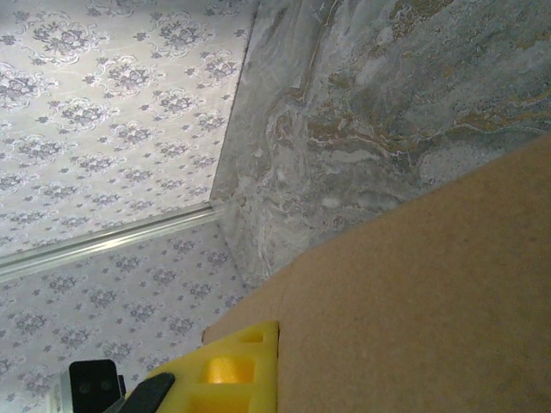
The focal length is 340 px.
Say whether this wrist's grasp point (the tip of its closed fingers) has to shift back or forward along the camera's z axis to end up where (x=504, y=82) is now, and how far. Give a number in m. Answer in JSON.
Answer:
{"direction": "forward", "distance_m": 0.113}

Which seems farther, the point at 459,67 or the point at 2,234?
the point at 2,234

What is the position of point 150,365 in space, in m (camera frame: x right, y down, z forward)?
(-0.254, 0.319, 0.671)

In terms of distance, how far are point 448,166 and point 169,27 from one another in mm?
352

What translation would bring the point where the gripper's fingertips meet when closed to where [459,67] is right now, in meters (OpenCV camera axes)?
(0.124, -0.131, 0.135)

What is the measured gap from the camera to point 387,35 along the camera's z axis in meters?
0.270

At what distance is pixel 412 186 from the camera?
29.0 centimetres

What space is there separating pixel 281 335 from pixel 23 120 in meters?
0.495

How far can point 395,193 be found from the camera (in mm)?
308

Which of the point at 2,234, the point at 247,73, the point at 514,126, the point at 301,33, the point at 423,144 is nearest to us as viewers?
the point at 514,126

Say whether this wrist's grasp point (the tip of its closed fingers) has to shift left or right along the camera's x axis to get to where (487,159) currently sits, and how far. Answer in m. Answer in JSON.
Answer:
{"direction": "right", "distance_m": 0.144}

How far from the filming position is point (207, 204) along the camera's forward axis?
2.779ft

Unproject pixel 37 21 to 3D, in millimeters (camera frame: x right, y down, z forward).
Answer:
(-242, -188, 337)

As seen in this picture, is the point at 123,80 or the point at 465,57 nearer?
the point at 465,57

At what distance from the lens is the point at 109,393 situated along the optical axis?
26.7cm

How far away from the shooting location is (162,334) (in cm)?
70.4

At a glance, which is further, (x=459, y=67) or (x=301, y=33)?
(x=301, y=33)

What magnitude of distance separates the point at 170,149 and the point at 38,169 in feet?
0.669

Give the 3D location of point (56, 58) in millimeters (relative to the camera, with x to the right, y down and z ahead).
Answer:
(-249, -168, 376)

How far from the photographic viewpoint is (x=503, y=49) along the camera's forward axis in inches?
7.99

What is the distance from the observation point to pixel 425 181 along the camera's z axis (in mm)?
276

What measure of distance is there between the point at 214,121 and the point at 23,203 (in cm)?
34.8

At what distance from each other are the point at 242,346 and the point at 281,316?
0.045ft

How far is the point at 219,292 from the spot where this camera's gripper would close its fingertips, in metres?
0.718

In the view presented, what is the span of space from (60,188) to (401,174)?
545mm

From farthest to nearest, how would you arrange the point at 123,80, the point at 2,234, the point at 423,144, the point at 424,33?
1. the point at 2,234
2. the point at 123,80
3. the point at 423,144
4. the point at 424,33

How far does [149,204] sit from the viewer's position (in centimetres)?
73.6
